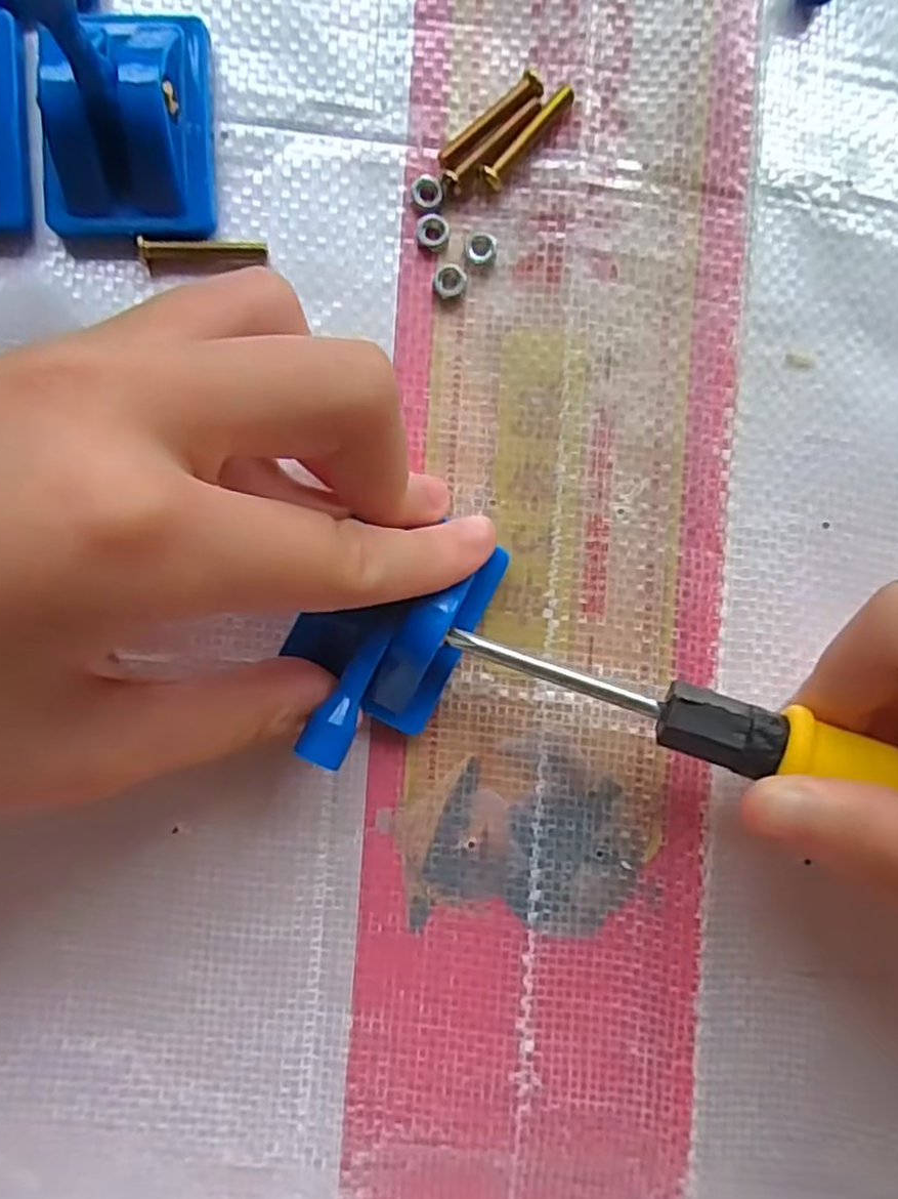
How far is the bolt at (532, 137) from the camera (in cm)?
16.0
